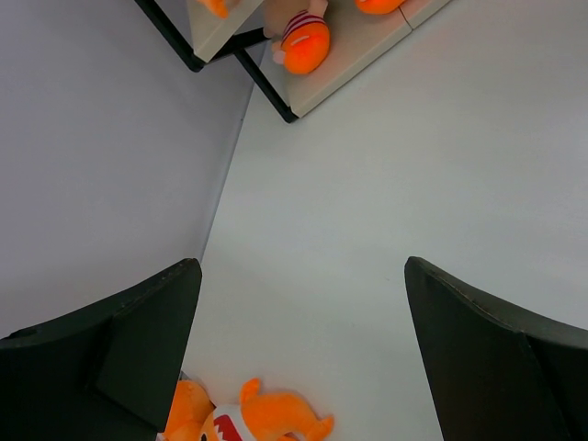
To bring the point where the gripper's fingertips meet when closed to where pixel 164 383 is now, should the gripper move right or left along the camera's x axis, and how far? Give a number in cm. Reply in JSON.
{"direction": "left", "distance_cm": 4.3}

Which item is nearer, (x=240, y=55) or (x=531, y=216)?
(x=531, y=216)

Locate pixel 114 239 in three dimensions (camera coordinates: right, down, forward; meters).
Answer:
(-0.344, 0.034, 0.666)

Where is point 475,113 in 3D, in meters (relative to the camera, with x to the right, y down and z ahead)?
(0.225, -0.137, 0.454)

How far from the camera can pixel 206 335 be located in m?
0.732

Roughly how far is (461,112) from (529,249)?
193 millimetres

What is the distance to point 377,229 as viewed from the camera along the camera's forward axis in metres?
0.519

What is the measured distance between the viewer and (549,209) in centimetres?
38.6

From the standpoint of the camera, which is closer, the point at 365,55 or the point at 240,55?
the point at 365,55

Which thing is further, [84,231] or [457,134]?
[84,231]

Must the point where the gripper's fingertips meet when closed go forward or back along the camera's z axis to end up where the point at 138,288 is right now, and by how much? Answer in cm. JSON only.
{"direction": "back", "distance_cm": 4.2}

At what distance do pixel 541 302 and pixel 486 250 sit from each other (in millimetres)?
77

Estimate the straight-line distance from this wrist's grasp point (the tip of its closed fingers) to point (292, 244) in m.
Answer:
0.471

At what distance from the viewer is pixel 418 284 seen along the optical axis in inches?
5.19

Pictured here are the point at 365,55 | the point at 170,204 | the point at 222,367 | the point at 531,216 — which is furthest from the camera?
the point at 170,204

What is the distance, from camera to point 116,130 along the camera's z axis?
624 millimetres

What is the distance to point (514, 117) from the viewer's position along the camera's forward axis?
423 millimetres

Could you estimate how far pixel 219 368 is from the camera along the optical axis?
2.261 feet

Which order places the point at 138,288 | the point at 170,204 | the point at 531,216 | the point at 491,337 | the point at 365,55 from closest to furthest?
the point at 491,337
the point at 138,288
the point at 531,216
the point at 365,55
the point at 170,204

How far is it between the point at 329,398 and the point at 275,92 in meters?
0.514

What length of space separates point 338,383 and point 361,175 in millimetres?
310

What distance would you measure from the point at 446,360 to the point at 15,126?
0.650 meters

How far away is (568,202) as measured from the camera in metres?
0.377

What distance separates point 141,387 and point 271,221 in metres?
0.568

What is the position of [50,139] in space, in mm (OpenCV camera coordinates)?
(-391, -129, 560)

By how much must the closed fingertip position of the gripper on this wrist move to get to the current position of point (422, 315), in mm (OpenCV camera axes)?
(44, 15, -20)

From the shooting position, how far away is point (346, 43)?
578mm
